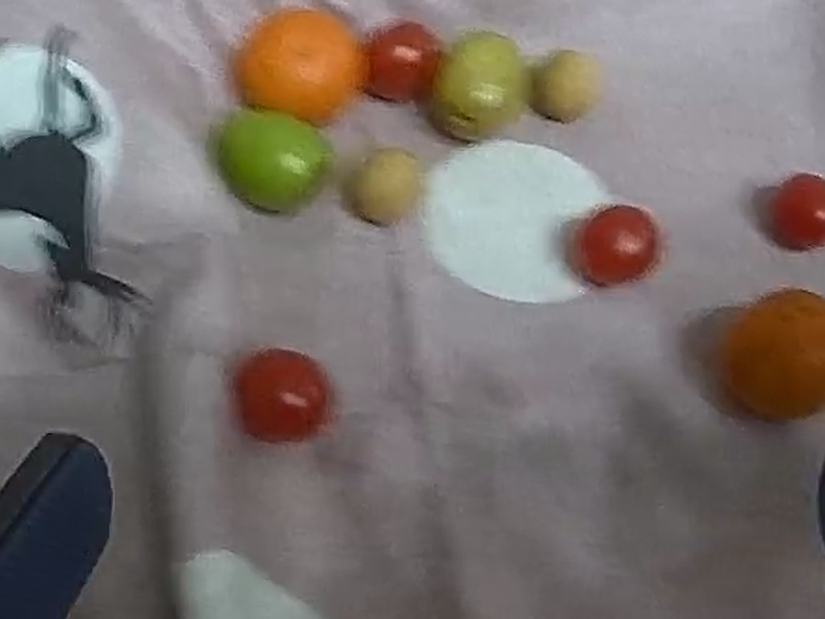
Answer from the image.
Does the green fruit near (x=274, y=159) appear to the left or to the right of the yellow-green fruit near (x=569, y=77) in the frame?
Left
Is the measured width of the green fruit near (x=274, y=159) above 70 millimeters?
No
